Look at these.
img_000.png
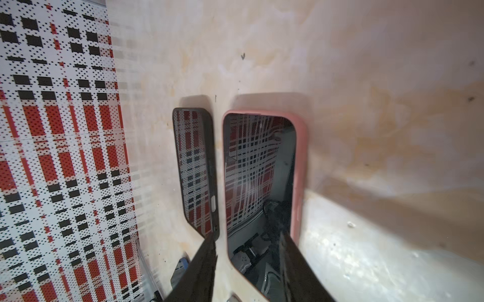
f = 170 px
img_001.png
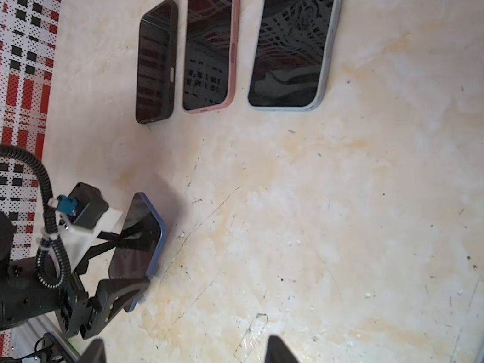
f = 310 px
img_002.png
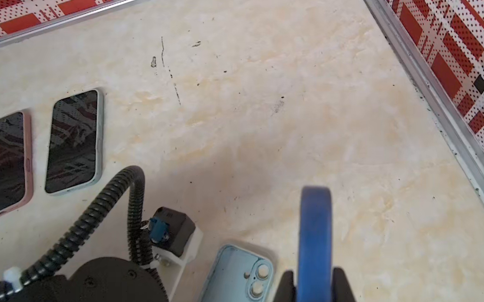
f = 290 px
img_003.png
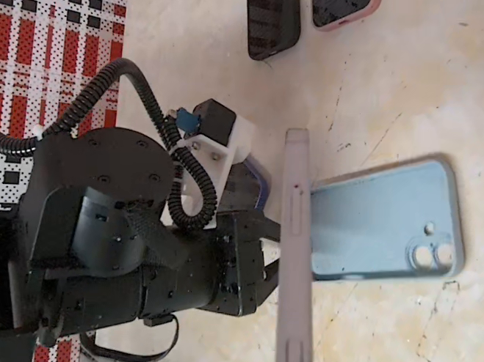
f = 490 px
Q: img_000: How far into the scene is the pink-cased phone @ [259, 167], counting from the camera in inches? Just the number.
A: 5.1
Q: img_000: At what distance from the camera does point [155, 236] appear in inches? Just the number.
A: 17.1
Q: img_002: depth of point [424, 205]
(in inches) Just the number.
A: 12.8
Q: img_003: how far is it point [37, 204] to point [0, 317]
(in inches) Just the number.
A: 2.4
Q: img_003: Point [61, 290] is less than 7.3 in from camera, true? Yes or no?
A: No
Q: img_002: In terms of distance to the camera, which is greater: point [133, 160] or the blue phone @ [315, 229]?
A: point [133, 160]
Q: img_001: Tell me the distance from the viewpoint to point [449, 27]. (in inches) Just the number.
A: 9.5
